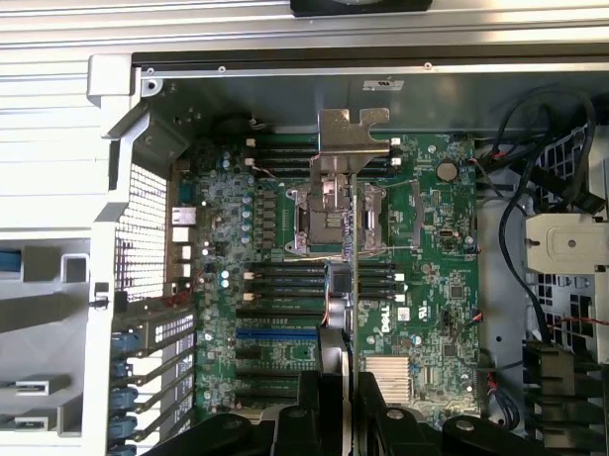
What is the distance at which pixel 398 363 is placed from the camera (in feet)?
1.233

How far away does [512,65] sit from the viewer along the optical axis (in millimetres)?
250

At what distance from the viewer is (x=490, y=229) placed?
0.392 m

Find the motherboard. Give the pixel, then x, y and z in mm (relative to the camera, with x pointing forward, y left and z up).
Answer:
(437, 288), at (383, -131, -60)

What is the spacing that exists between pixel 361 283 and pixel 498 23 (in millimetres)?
322

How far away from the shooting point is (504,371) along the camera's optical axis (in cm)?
37.9

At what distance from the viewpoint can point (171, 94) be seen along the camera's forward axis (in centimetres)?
29.3

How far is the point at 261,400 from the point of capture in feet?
1.271

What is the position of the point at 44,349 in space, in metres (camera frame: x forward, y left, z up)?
(0.426, 0.288, -0.135)

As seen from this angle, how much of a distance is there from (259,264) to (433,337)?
18.6 centimetres

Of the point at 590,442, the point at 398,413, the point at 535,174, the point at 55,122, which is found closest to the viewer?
the point at 398,413

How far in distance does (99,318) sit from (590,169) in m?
0.383

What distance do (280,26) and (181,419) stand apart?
43.2 centimetres

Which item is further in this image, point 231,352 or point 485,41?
point 485,41

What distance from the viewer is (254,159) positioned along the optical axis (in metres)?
0.405

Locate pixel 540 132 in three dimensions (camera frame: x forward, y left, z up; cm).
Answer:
(37.6, -22.9, 9.3)

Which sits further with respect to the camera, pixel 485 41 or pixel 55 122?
pixel 55 122

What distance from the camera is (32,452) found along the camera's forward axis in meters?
0.423
